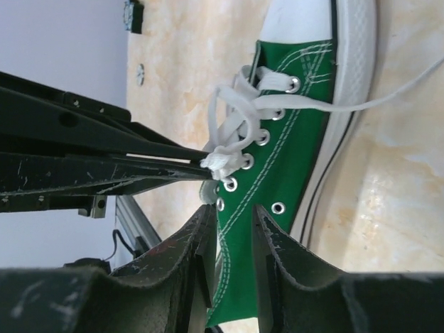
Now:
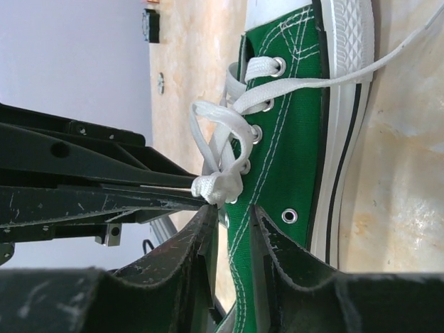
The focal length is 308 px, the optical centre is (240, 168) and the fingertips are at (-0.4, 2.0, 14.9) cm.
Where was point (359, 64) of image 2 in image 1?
[357, 95]
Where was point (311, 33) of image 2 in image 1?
[326, 64]
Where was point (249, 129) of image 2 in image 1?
[259, 128]
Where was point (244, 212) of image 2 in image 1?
[240, 200]
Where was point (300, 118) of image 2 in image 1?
[303, 131]
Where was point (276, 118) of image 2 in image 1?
[283, 127]
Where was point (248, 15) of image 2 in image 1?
[267, 30]
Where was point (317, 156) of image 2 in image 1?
[310, 161]
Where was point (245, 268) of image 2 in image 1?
[235, 245]
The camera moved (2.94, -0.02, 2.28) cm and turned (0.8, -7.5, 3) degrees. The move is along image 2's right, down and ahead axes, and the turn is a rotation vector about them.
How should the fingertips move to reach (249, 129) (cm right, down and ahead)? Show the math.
Same point in image 1: (259, 128)
Lens distortion: small
Corrected for the turn = (259, 128) rotated by (-0.8, 7.5, -3) degrees = (298, 130)
Shift in x = 298 - 249 = 49 px
Pixels from centre = 298 - 240 = 58 px
Depth = (focal length * move right - pixels from centre * move ahead) / shift = (308 * 2.94 - 58 * 2.28) / 49 = (905.52 - 132.24) / 49 = 773.28 / 49 = 15.8 cm
Right of the camera = (x - centre x) * depth / focal length = (249 - 240) * 15.8 / 308 = 0.5 cm
Down from the camera = (y - centre y) * depth / focal length = (129 - 168) * 15.8 / 308 = -2.0 cm
From the fingertips = (right, down, depth) - fingertips = (0.5, -2.0, 15.8) - (-0.4, 2.0, 14.9) = (0.9, -4.0, 0.9) cm
Would the fingertips close on that exact spot? no
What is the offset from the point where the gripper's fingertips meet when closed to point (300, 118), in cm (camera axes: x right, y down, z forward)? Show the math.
Same point in image 1: (303, 131)
Lens distortion: small
Corrected for the turn = (303, 131) rotated by (-0.8, 7.5, -3) degrees = (344, 130)
Shift in x = 344 - 300 = 44 px
Pixels from centre = 344 - 240 = 104 px
Depth = (focal length * move right - pixels from centre * move ahead) / shift = (308 * 2.94 - 104 * 2.28) / 44 = (905.52 - 237.12) / 44 = 668.4 / 44 = 15.2 cm
Right of the camera = (x - centre x) * depth / focal length = (300 - 240) * 15.2 / 308 = 3.0 cm
Down from the camera = (y - centre y) * depth / focal length = (118 - 168) * 15.2 / 308 = -2.5 cm
From the fingertips = (right, down, depth) - fingertips = (3.0, -2.5, 15.2) - (-0.4, 2.0, 14.9) = (3.4, -4.5, 0.3) cm
Would the fingertips close on that exact spot? no
